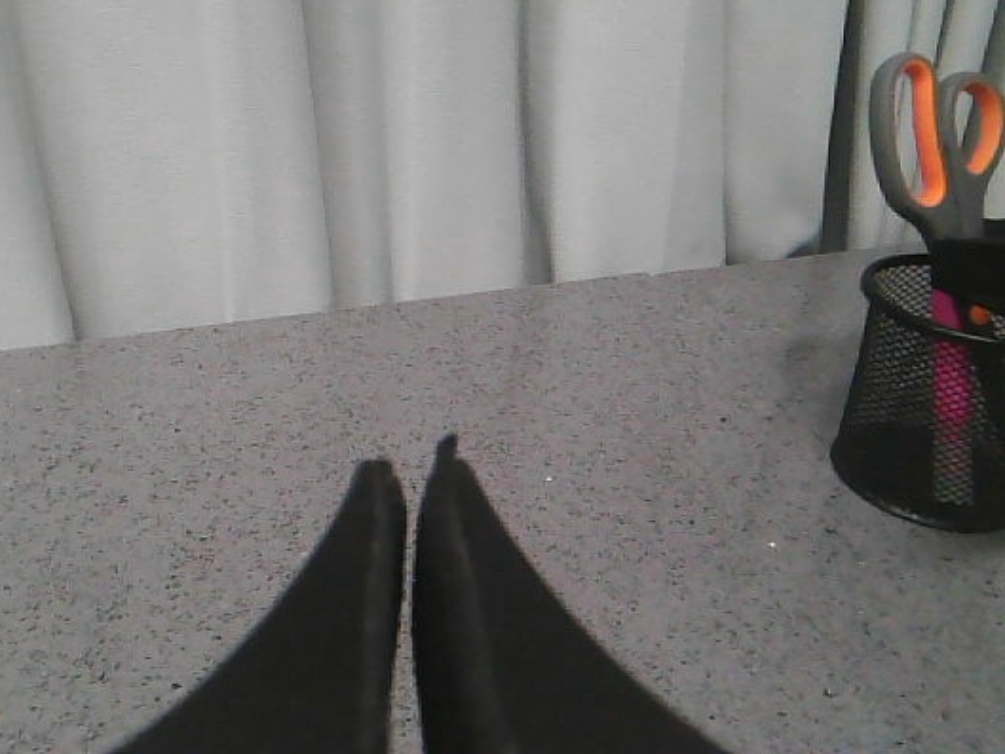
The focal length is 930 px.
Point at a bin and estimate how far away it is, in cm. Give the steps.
Location: (933, 394)
Opposite edges: (925, 255), (925, 523)
Apparent size = 523 − 255 = 268 px
Real size ≈ 12.3 cm
Depth = focal length × real size ÷ apparent size = 930 × 12.3 ÷ 268 = 42.7 cm
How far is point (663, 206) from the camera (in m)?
0.626
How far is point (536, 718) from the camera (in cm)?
6.4
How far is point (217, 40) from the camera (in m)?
0.502
